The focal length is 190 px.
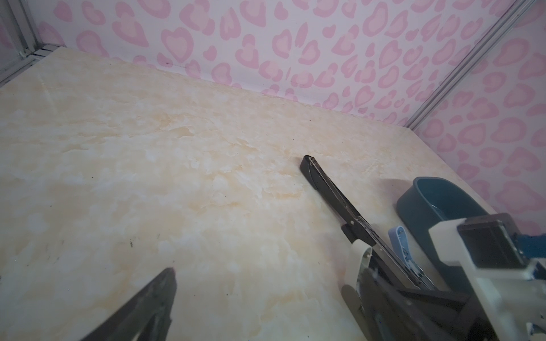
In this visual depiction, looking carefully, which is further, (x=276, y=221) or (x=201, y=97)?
(x=201, y=97)

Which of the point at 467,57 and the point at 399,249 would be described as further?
the point at 467,57

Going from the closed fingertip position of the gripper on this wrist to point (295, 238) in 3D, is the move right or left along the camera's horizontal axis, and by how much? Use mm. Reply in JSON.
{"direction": "right", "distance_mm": 45}

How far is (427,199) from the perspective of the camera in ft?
1.431

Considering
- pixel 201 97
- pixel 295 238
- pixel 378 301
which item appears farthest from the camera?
pixel 201 97

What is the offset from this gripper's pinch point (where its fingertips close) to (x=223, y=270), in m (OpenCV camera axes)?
(-0.049, 0.060, 0.130)

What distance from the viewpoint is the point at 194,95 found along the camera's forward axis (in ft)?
1.467

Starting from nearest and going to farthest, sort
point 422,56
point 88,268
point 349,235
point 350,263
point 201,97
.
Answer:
point 88,268, point 350,263, point 349,235, point 201,97, point 422,56

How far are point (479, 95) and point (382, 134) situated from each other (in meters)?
0.338

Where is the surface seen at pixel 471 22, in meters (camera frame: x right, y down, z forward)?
(0.622, -0.418, 0.575)

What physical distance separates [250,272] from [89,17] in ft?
1.941

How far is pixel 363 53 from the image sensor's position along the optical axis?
1.910ft

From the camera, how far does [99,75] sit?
389 millimetres

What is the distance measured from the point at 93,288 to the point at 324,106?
70.3 cm

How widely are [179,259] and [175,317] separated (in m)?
0.052

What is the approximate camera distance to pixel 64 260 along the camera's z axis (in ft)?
0.609

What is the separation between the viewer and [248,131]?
0.421 metres

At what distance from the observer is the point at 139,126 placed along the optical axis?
33.1 centimetres

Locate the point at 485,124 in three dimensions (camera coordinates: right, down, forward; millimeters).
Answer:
(717, -139, 621)

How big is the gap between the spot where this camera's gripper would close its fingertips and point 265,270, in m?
0.160

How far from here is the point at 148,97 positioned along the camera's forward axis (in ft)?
1.282

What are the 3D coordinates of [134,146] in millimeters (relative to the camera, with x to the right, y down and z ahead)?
(-206, -34, 299)

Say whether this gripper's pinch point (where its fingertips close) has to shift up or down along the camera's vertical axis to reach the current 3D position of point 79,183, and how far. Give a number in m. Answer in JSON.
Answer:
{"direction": "up", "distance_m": 0.035}

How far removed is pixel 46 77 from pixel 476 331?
2.137 feet

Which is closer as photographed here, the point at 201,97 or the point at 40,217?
the point at 40,217

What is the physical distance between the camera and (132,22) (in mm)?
434

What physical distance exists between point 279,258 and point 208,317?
0.104 m
